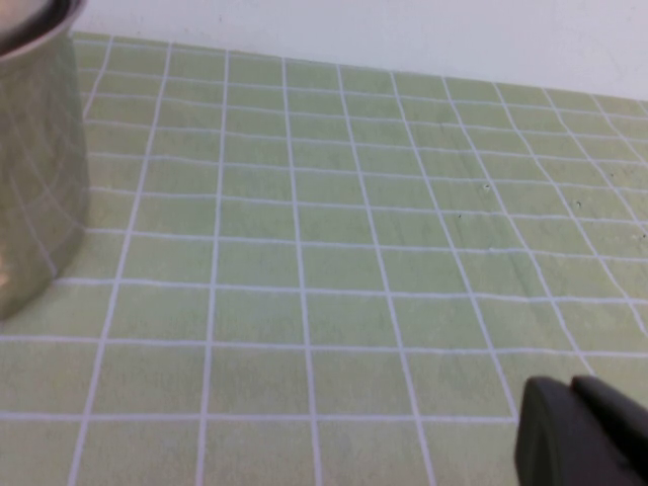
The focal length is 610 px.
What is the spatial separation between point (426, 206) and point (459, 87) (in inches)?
7.60

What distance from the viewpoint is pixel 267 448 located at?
0.879 feet

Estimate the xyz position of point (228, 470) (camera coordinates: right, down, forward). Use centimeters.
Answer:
(-3.9, 8.9, 25.8)

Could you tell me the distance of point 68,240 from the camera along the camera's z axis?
0.33 meters

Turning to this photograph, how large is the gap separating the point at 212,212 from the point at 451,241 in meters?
0.15

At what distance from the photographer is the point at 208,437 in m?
0.27

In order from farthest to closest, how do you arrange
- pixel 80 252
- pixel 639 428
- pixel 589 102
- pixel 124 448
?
pixel 589 102
pixel 80 252
pixel 124 448
pixel 639 428

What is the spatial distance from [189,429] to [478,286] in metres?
0.19

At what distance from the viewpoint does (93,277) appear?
1.064ft

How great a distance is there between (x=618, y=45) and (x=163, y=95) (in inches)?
16.05

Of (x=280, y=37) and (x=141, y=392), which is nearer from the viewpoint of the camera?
(x=141, y=392)

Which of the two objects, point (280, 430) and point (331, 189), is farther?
point (331, 189)

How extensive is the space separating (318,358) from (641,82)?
0.47m

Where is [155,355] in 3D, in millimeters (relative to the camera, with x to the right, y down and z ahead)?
(-79, 48, 294)

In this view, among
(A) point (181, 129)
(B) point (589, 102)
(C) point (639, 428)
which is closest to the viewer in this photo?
(C) point (639, 428)

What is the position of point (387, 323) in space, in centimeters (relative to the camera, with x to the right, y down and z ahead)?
(3.5, 3.7, 33.4)

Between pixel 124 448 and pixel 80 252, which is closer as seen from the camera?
pixel 124 448

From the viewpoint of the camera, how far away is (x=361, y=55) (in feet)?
1.83

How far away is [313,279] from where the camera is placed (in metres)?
0.35

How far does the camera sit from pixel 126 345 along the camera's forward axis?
0.969 ft

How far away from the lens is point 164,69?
1.649 ft

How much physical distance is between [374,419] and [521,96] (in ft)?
1.29

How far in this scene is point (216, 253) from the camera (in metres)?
0.35
